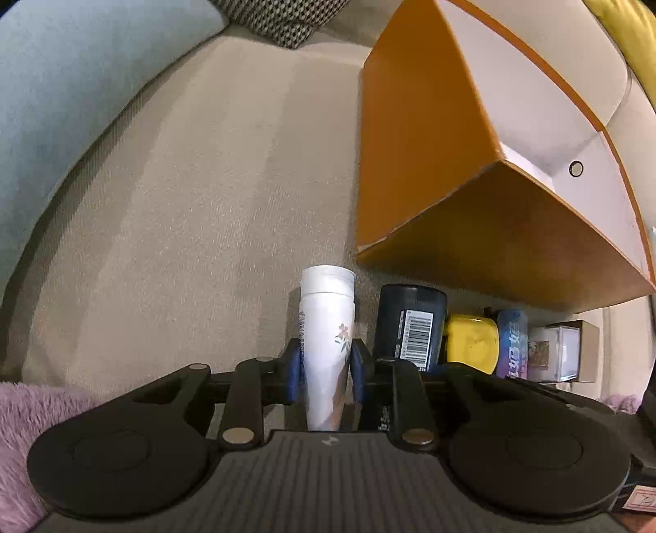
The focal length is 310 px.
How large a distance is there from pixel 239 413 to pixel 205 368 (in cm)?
3.1

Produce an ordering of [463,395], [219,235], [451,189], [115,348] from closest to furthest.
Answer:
[463,395], [451,189], [115,348], [219,235]

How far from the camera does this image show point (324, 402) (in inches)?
4.74

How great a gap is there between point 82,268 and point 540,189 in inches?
8.31

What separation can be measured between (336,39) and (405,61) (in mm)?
154

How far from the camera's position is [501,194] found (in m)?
0.094

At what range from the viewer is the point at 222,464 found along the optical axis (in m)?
0.050

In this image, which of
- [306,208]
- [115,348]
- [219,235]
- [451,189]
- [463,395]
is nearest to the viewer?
[463,395]

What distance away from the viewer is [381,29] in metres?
0.278

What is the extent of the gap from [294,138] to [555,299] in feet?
0.790

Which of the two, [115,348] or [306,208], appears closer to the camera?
[115,348]

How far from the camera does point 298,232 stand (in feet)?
0.563

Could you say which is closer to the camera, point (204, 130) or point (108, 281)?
point (108, 281)

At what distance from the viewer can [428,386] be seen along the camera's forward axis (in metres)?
0.088

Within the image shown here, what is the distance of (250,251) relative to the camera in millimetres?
159

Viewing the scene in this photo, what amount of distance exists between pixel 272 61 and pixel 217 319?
21.1cm

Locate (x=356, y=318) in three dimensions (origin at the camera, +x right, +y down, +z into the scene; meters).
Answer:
(0.015, 0.024, 0.170)

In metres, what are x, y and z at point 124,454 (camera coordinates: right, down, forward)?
(-0.042, 0.037, 0.045)

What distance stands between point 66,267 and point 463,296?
25.1 cm

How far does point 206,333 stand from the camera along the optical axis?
0.141 meters

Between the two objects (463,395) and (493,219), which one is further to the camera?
(493,219)

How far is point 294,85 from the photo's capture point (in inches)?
8.10

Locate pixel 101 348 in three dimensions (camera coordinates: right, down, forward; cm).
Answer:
(-11.4, 3.7, 11.9)
